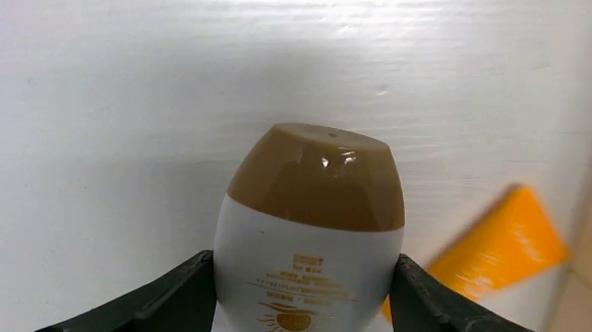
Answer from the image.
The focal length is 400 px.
Should the robot move its gripper left or right to get away from the orange tube? Answer: Left.
Please say whether the white teardrop bottle appears left or right of the orange tube in the photo. Answer: Left.
For the orange tube to reach the white teardrop bottle, which depth direction relative to the camera is needed: farther or closer? Answer: Closer.
